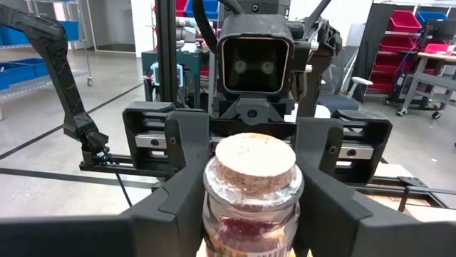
On the wrist cam picture, the cork seen at column 255, row 158 is away from where the fingers aim, vertically, by 0.6 inches up.
